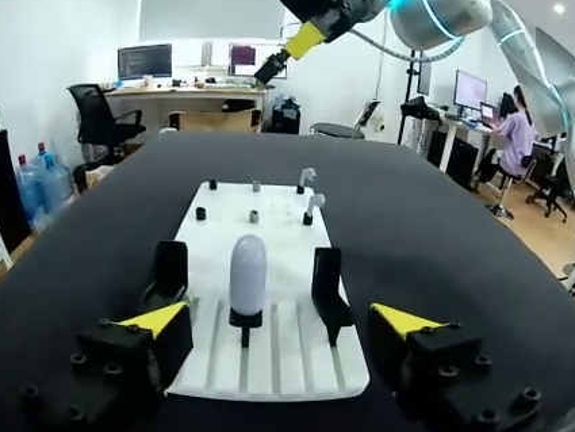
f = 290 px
(1) how far is the case @ (248,274) from the surface at (240,318) in real life
Report lengths in centimetres. Tell me briefly.
Solution: Roughly 2.9 cm.
(2) What is the distance between the camera and the case @ (248,274) in centimetres? Tell me briefly.
Solution: Depth: 17.1 cm.
(3) What is the distance between the camera and the surface at (240,318) in centimetres? Tell me briefly.
Solution: 16.6 cm from the camera.
(4) Does the surface at (280,230) lie farther from the camera than the surface at (417,73)? (yes/no)
Solution: no
(5) Which has the larger depth value, the surface at (325,389) or the surface at (517,203)? Tell me briefly.
Solution: My answer is the surface at (517,203).
(6) What's the as-the-crow-flies distance from the surface at (280,230) to the surface at (347,99) in centimetres? Tell me briefly.
Solution: I'd say 280.9 cm.
(7) How far does the surface at (501,121) lie from the point of view of this shot in centimetres? Tell me briefly.
Solution: It's 232.6 cm away.
(8) Can you tell how far the surface at (347,99) is from the camera in centimetres? Tell me briefly.
Solution: 275.3 cm from the camera.
